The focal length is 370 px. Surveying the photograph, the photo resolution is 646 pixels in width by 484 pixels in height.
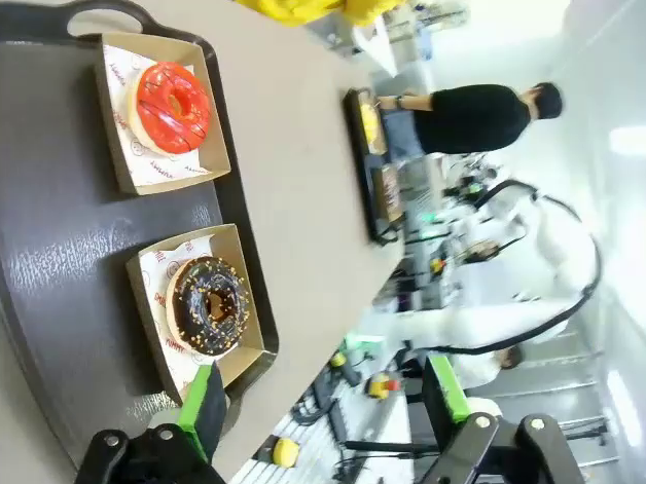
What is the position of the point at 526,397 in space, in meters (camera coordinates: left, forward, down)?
(-2.276, 3.488, 1.730)

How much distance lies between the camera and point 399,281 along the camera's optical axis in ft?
8.644

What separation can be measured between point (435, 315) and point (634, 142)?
97.12 inches

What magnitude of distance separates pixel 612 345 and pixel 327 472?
140.01 inches

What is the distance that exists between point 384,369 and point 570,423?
3.324 m

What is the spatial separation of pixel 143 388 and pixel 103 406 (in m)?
0.044

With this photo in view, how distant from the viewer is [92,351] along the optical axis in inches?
9.39

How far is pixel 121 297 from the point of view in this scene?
273mm

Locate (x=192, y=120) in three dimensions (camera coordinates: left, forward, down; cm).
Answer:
(12.1, 32.0, -11.3)

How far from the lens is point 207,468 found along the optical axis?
82 millimetres

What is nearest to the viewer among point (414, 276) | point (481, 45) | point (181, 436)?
point (181, 436)

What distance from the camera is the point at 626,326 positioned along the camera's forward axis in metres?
2.499

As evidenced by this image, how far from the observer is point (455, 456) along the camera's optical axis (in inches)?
2.85

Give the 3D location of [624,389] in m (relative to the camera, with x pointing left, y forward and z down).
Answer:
(-2.802, 2.428, 1.359)

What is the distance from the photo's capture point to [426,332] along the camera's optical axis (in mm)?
1046

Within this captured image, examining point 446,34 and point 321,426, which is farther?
point 446,34

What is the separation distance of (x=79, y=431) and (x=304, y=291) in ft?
1.280

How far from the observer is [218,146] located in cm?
36.5

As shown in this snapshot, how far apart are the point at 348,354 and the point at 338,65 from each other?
0.761 metres

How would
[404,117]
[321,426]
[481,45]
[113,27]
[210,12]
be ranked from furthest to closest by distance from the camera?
[481,45] → [404,117] → [321,426] → [210,12] → [113,27]

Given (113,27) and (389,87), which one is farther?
(389,87)

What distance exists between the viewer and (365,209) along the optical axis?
874 millimetres

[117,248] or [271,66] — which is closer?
[117,248]
